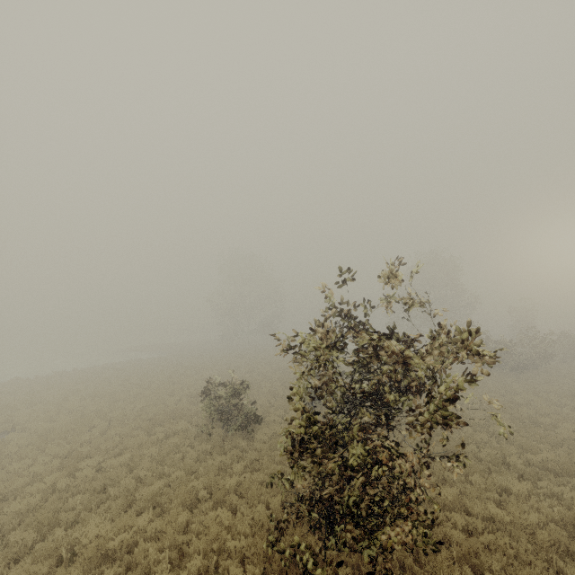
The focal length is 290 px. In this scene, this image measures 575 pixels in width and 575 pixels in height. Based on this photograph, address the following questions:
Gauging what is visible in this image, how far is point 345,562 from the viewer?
6.85 metres

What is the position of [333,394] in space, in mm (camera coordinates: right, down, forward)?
(971, 2252, 6031)

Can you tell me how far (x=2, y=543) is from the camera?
7887 mm

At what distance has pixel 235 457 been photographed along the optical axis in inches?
447

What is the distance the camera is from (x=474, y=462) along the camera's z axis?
10562 millimetres

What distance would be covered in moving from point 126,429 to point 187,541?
27.3ft

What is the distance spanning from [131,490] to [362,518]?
806 cm

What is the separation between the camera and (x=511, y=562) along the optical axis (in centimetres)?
662

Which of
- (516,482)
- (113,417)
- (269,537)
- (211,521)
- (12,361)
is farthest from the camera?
(12,361)

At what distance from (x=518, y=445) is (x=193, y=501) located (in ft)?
43.7

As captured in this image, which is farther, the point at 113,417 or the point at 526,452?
the point at 113,417

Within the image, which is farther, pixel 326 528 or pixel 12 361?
pixel 12 361

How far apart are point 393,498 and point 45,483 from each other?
40.2 feet

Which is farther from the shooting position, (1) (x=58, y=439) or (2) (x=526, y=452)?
(1) (x=58, y=439)

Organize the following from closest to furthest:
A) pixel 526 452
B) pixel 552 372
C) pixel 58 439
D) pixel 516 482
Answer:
pixel 516 482 < pixel 526 452 < pixel 58 439 < pixel 552 372

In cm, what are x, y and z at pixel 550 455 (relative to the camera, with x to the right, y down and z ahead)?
(1002, 639, 1096)
